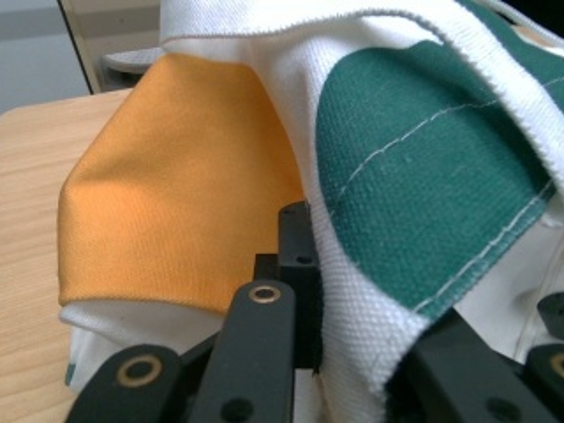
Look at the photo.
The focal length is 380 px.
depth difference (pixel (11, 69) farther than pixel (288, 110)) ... 106.6 centimetres
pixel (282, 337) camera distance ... 6.2 centimetres
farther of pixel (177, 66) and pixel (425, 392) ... Pixel (177, 66)
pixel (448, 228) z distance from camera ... 6.7 centimetres
